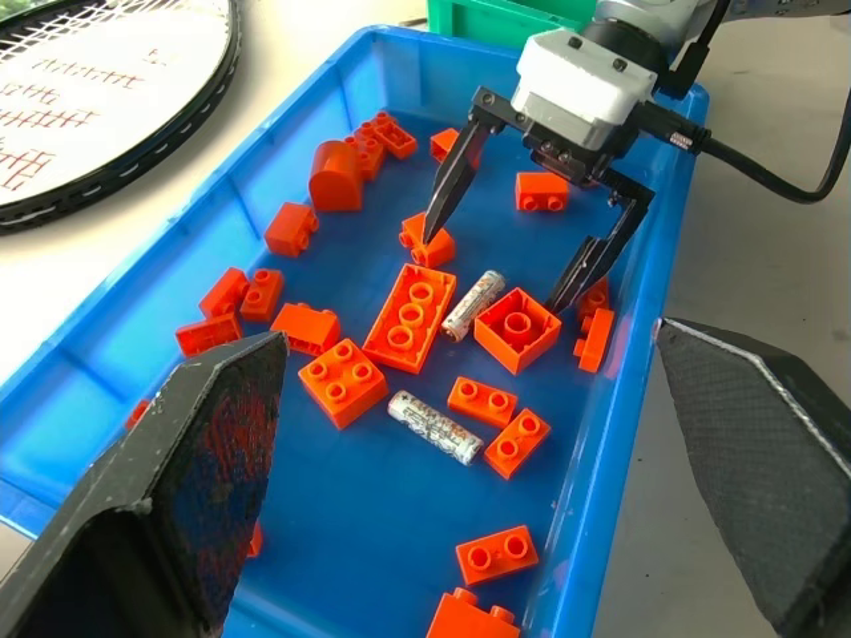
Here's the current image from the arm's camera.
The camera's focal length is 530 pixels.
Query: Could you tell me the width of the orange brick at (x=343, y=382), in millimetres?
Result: 30
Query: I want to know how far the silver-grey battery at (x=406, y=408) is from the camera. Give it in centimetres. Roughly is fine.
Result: 24
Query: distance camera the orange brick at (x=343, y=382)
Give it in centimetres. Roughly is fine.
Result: 24
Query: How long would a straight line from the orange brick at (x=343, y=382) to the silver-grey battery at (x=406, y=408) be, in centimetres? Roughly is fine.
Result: 3
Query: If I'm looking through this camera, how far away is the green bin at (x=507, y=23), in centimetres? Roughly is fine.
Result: 34
